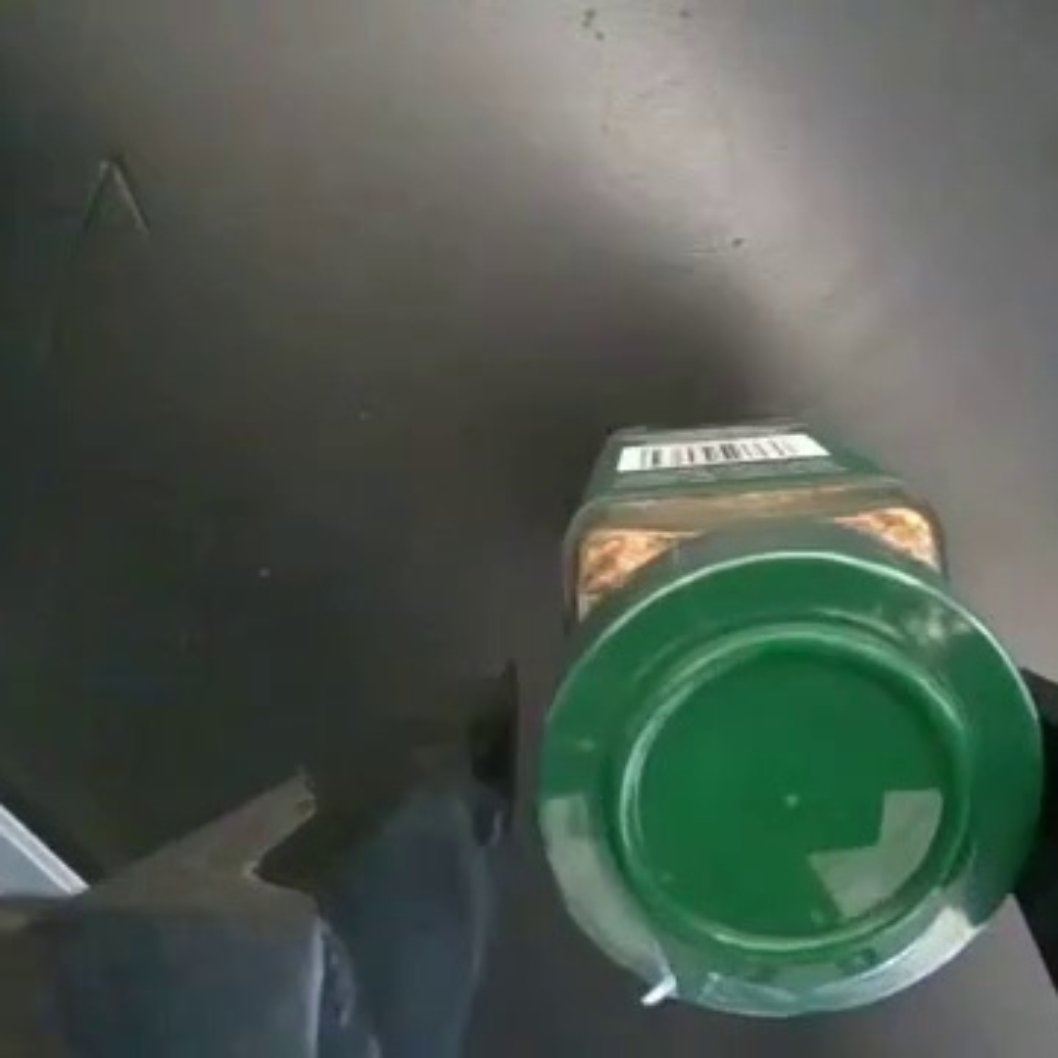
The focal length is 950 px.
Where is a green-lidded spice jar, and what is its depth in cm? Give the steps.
Location: (792, 771)
Edge pixels: (545, 720), (1038, 720)
Size in the image = 1038 - 545 = 493 px
Physical size ≈ 4.3 cm
Distance = focal length · physical size / size in the image = 950 · 4.3 / 493 = 8.3 cm
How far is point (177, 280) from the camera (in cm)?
17.9
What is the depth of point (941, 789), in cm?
8.1
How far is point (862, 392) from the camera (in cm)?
18.4
